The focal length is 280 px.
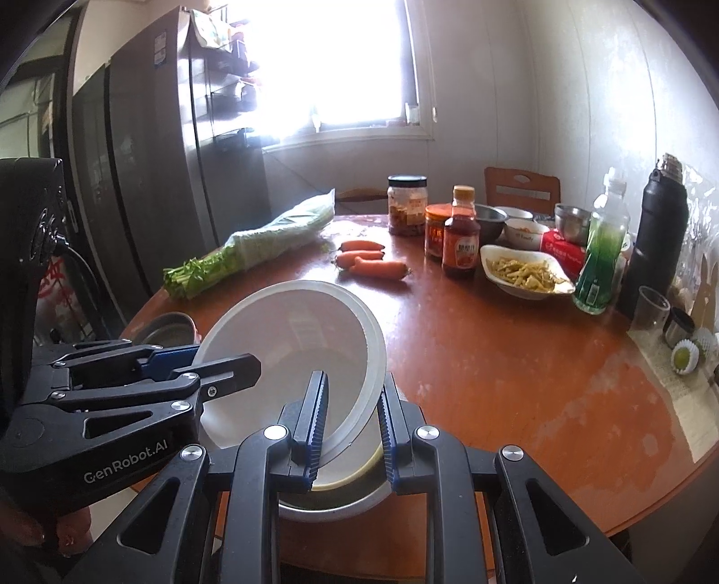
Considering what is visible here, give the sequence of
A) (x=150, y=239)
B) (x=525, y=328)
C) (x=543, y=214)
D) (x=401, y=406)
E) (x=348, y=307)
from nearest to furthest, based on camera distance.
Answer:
(x=401, y=406)
(x=348, y=307)
(x=525, y=328)
(x=150, y=239)
(x=543, y=214)

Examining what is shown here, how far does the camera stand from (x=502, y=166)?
4.000ft

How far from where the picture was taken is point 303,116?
1.26 metres

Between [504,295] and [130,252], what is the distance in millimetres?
1486

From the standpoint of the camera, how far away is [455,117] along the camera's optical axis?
111.9 centimetres

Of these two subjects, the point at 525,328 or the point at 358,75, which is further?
the point at 358,75

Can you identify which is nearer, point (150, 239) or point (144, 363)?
point (144, 363)

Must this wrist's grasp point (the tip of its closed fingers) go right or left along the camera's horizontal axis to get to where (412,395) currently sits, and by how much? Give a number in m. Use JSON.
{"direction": "right", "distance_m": 0.056}

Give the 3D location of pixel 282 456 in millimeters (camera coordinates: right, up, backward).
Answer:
(-22, -45, -73)

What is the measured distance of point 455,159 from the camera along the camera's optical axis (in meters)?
1.25

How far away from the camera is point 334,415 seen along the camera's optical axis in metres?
0.15

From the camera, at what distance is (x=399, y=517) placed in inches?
6.39

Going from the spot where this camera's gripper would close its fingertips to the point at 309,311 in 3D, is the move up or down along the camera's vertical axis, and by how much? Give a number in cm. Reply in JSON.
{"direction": "up", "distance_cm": 3.4}

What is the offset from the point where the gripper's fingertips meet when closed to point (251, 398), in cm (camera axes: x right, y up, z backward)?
(-6.5, -1.9, -2.7)

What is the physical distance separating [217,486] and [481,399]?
253 millimetres

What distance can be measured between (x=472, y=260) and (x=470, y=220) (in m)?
0.07

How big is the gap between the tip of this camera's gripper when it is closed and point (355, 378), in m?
0.02

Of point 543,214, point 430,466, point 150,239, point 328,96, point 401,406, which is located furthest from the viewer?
point 328,96

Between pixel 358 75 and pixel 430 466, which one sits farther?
pixel 358 75

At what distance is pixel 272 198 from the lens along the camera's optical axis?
145.4 centimetres

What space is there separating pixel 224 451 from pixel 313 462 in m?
0.03

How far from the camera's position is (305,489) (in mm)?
67

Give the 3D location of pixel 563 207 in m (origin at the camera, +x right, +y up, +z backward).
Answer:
(0.417, 0.200, -0.412)

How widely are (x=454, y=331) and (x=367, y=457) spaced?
219 millimetres

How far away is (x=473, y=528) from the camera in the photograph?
0.04 m

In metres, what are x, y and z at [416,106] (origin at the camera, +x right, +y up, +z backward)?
(0.321, 1.042, -1.139)

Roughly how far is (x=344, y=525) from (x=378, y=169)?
4.874 feet
